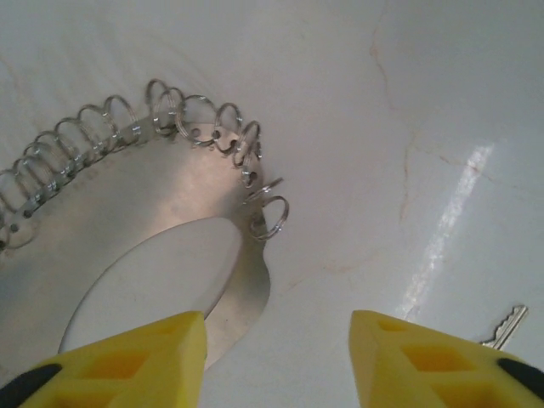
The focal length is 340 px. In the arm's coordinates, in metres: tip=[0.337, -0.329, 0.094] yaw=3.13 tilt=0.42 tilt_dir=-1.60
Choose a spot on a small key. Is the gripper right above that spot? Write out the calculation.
Small key: at (508, 325)
Where the gripper would land: (276, 268)
Offset right in the image ~ 0.119 m
Offset up in the image ~ -0.032 m
Image right, in the arm's axes = (cos(yaw), sin(yaw)) = (cos(3.13), sin(3.13)) = (-1.000, 0.012)
Image up, in the arm's axes = (-sin(yaw), cos(yaw)) = (-0.012, -1.000)
Move = offset right * image right + offset up * image up = 0.119 * (-1.000, 0.012) + (-0.032) * (-0.012, -1.000) = (-0.119, 0.033) m
New position = tip + move = (0.337, -0.329) + (-0.119, 0.033) = (0.218, -0.296) m
Distance to move = sqrt((-0.119)**2 + 0.033**2) = 0.123 m
Lined up (within 0.02 m)? 0.123 >= 0.02, so no
